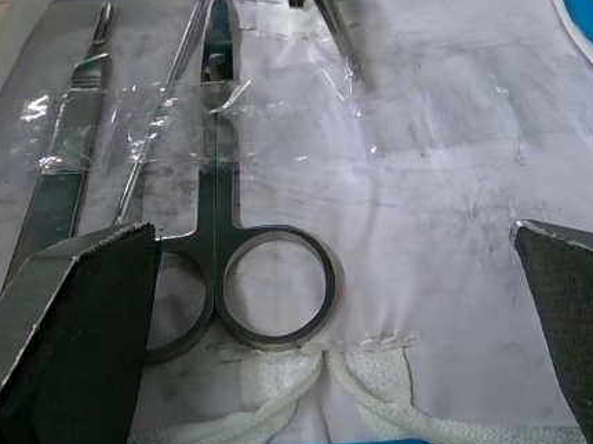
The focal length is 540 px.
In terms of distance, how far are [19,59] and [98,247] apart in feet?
0.326

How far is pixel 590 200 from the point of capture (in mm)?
112

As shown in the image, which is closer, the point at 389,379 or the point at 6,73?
the point at 389,379

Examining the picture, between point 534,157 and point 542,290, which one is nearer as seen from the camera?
point 542,290

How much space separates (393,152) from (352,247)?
27 mm

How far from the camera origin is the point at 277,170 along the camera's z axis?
0.120 meters

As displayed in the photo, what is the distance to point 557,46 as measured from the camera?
5.75 inches

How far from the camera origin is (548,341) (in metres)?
0.089

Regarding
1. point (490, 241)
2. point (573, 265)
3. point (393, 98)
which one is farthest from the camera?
point (393, 98)

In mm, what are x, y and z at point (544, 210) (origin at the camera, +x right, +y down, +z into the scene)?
(51, -2, 112)

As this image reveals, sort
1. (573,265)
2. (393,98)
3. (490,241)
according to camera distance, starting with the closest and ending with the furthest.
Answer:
(573,265)
(490,241)
(393,98)

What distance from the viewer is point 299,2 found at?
161 mm

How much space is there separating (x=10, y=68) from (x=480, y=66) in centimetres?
12.6

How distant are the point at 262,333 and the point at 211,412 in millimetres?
16

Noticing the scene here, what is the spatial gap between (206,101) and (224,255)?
4.7cm

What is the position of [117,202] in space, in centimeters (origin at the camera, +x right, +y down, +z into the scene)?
(-3.8, -0.4, 11.2)

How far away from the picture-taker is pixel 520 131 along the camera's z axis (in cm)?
12.4

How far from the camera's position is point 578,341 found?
0.081 metres

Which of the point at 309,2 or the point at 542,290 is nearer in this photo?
the point at 542,290

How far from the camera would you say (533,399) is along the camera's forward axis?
88 mm

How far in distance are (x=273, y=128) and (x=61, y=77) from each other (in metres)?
0.062

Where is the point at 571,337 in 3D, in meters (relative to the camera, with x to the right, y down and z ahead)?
(0.042, 0.018, 0.083)

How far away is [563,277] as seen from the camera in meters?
0.086
